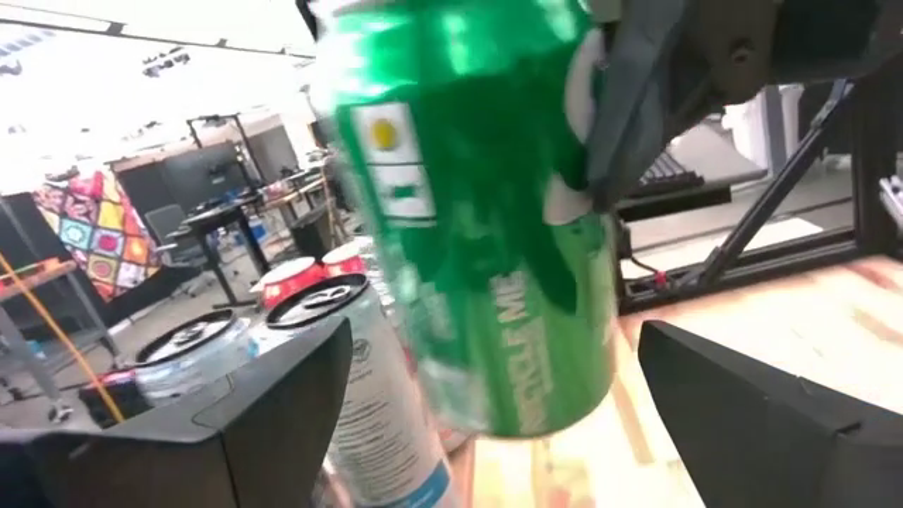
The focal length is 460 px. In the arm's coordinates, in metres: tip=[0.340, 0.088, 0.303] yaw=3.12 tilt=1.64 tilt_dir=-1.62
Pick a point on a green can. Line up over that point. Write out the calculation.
Green can: at (480, 240)
Where the gripper would land: (510, 375)
Offset right in the image ≈ 0.003 m
Offset up in the image ≈ -0.012 m (as if seen from straight overhead; perspective puts the point's pixel above the landing spot)
Image right, in the arm's axes = (cos(yaw), sin(yaw)) = (cos(3.12), sin(3.12)) = (-1.000, 0.022)
Image up, in the arm's axes = (-sin(yaw), cos(yaw)) = (-0.022, -1.000)
Move = offset right × image right + offset up × image up = 0.003 × (-1.000, 0.022) + (-0.012) × (-0.022, -1.000) = (-0.003, 0.012) m
New position = tip + move = (0.340, 0.088) + (-0.003, 0.012) = (0.337, 0.100) m
Distance to move = √((-0.003)² + 0.012²) = 0.012 m
Lined up before moving (within 0.02 m)? 0.012 < 0.02, so yes
